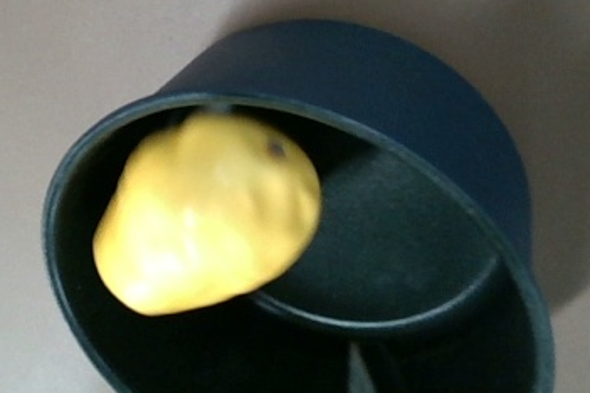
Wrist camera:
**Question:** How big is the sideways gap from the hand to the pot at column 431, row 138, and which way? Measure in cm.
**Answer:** From here, 7.0cm right.

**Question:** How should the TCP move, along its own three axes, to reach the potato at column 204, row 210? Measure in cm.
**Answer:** Move 0.7cm right, 2.5cm up and 5.1cm forward.

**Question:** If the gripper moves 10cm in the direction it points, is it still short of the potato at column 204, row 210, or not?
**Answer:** No.

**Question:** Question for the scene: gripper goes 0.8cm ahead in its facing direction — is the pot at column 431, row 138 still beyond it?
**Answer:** Yes.

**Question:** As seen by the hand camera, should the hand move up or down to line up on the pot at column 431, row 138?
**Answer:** Up, in the camera frame.

